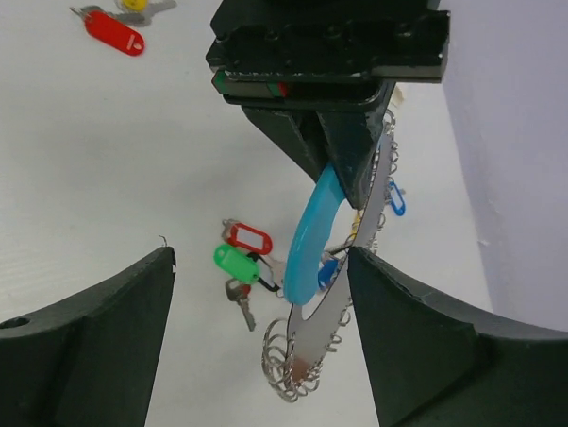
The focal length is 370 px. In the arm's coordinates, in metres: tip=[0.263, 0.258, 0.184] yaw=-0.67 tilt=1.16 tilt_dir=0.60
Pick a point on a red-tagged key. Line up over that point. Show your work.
Red-tagged key: pixel (240, 234)
Spot straight below the gripper: (139, 265)
Offset right in the picture ≈ 0.087 m
Offset up in the picture ≈ 0.030 m
Picture right, in the arm's axes = (cos(yaw), sin(yaw)) = (cos(-0.67), sin(-0.67)) = (0.784, -0.621)
Picture up, in the arm's axes = (-sin(yaw), cos(yaw)) = (0.621, 0.784)
Move = offset right × picture right + offset up × picture up = 0.087 × (0.784, -0.621) + 0.030 × (0.621, 0.784) = (0.087, -0.031) m
New position = tip + move = (0.263, 0.258) + (0.087, -0.031) = (0.350, 0.227) m
Length of the move = √(0.087² + (-0.031)²) = 0.092 m
Lined up to begin with (within 0.02 m)? 0.092 ≥ 0.02, so no
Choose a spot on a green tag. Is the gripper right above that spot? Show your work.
Green tag: pixel (242, 267)
Spot straight below the gripper: (139, 265)
Offset right in the picture ≈ 0.091 m
Offset up in the picture ≈ -0.001 m
Picture right, in the arm's axes = (cos(yaw), sin(yaw)) = (cos(-0.67), sin(-0.67)) = (0.784, -0.621)
Picture up, in the arm's axes = (-sin(yaw), cos(yaw)) = (0.621, 0.784)
Move = offset right × picture right + offset up × picture up = 0.091 × (0.784, -0.621) + (-0.001) × (0.621, 0.784) = (0.071, -0.057) m
New position = tip + move = (0.263, 0.258) + (0.071, -0.057) = (0.334, 0.201) m
Length of the move = √(0.071² + (-0.057)²) = 0.091 m
Lined up (within 0.02 m)? 0.091 ≥ 0.02, so no
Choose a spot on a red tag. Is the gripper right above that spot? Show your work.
Red tag: pixel (103, 26)
Spot straight below the gripper: (139, 265)
Offset right in the picture ≈ -0.043 m
Offset up in the picture ≈ 0.192 m
Picture right, in the arm's axes = (cos(yaw), sin(yaw)) = (cos(-0.67), sin(-0.67)) = (0.784, -0.621)
Picture up, in the arm's axes = (-sin(yaw), cos(yaw)) = (0.621, 0.784)
Move = offset right × picture right + offset up × picture up = -0.043 × (0.784, -0.621) + 0.192 × (0.621, 0.784) = (0.086, 0.177) m
New position = tip + move = (0.263, 0.258) + (0.086, 0.177) = (0.349, 0.435) m
Length of the move = √(0.086² + 0.177²) = 0.197 m
Lined up (within 0.02 m)? 0.197 ≥ 0.02, so no
